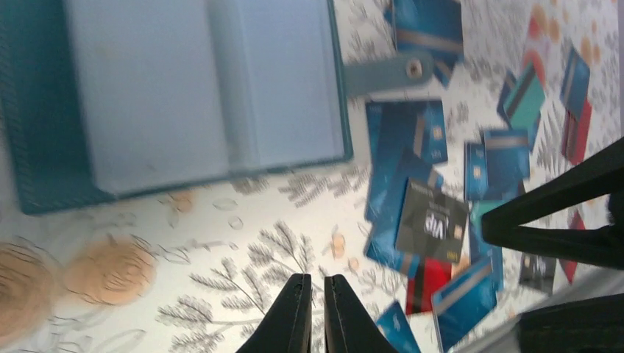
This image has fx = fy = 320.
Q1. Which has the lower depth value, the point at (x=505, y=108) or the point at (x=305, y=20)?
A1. the point at (x=305, y=20)

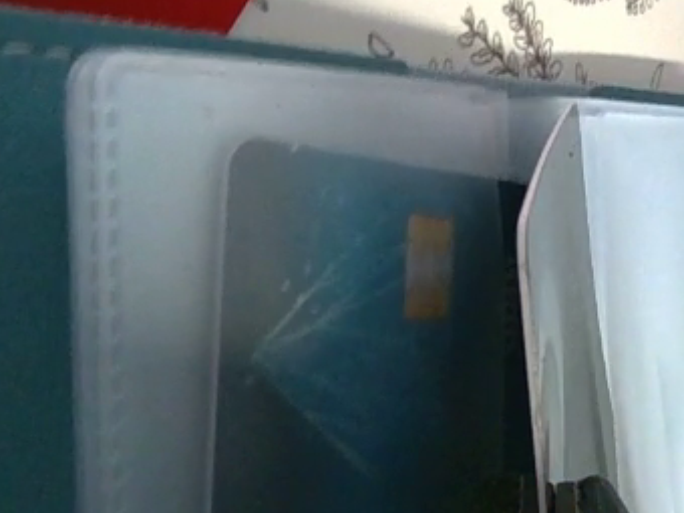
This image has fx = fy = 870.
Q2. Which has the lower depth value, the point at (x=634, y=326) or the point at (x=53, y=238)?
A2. the point at (x=53, y=238)

